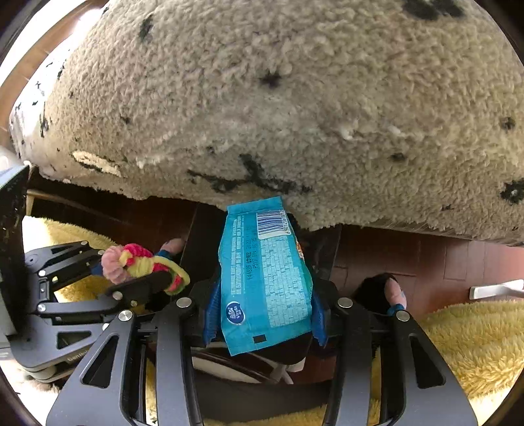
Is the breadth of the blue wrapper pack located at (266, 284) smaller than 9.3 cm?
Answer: yep
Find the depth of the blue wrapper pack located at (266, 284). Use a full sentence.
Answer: The camera is separated from the blue wrapper pack located at (266, 284) by 9.0 cm.
